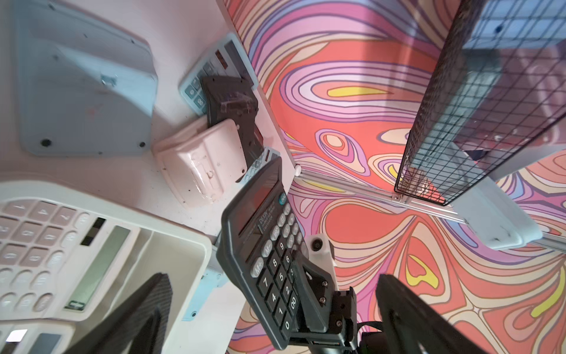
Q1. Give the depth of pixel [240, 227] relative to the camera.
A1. 16.3 centimetres

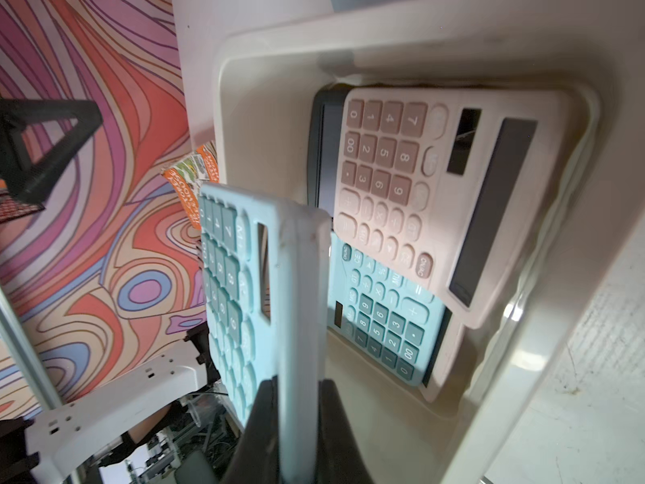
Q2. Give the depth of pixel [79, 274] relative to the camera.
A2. 51.9 centimetres

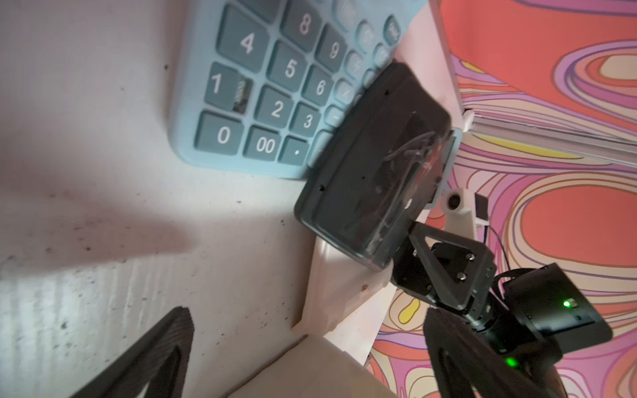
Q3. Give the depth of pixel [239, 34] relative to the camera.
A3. 8.1 centimetres

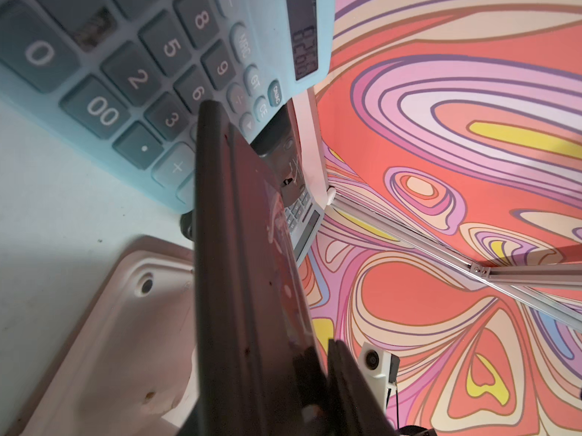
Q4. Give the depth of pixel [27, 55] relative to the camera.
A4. 7.1 centimetres

